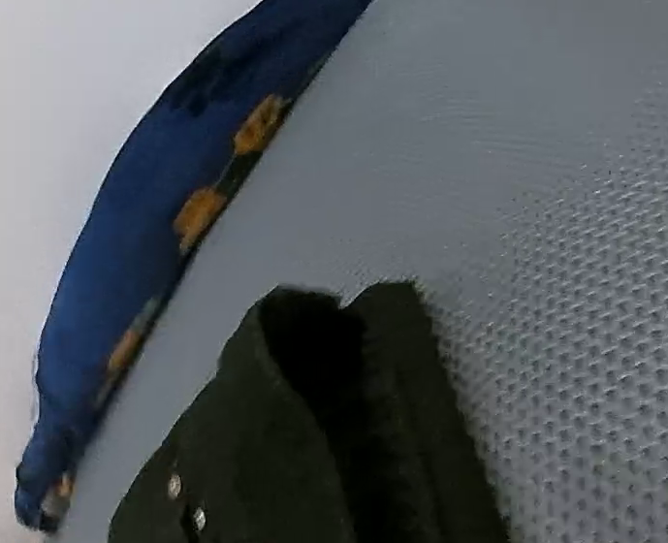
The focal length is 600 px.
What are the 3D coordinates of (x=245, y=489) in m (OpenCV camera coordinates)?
(-0.033, 0.074, 0.200)

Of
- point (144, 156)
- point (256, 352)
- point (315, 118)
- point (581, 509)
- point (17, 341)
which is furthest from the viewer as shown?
point (17, 341)

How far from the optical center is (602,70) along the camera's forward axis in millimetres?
221

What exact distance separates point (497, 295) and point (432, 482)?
77 mm

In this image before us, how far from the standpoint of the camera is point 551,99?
239 millimetres

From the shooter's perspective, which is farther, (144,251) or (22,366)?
(22,366)

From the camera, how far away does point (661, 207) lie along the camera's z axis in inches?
6.59

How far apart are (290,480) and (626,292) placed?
0.12 metres

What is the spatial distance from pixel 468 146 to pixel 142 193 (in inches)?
14.94

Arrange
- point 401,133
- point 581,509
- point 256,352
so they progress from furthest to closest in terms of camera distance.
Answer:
1. point 401,133
2. point 256,352
3. point 581,509

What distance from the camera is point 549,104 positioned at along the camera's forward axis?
9.38 inches

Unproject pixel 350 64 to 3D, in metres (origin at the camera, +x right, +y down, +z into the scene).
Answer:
(0.007, -0.168, 0.471)

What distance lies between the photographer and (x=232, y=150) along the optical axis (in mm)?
538

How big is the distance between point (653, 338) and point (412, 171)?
0.577 feet

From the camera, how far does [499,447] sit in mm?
179

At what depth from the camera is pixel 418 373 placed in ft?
0.66

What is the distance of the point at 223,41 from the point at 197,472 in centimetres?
42.2

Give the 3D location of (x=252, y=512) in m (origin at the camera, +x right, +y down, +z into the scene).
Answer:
(-0.031, 0.081, 0.195)

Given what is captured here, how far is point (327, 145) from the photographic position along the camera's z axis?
1.381 ft

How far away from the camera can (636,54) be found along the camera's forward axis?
20.9 cm

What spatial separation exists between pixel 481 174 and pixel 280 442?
143 millimetres

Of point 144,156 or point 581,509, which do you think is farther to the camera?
point 144,156

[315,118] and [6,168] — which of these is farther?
[6,168]
